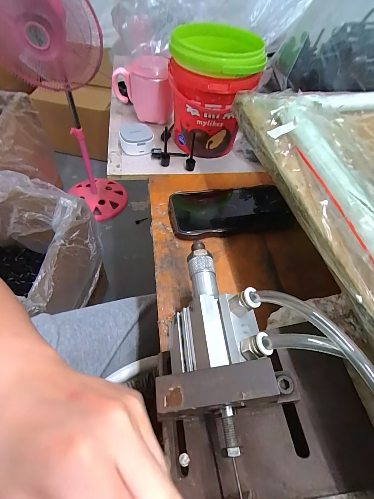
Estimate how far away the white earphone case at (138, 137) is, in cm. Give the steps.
Endpoints: (119, 139), (153, 139)
Real size ~ 5.8 cm
Apparent size = 153 - 119 = 34 px
Focal length ~ 270 px
Distance from the camera = focal length * real size / apparent size = 270 * 5.8 / 34 = 46.1 cm
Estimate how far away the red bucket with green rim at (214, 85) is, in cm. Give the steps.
Endpoints: (217, 23), (217, 158)
Real size ~ 21.4 cm
Apparent size = 158 - 23 = 135 px
Distance from the camera = focal length * real size / apparent size = 270 * 21.4 / 135 = 42.8 cm
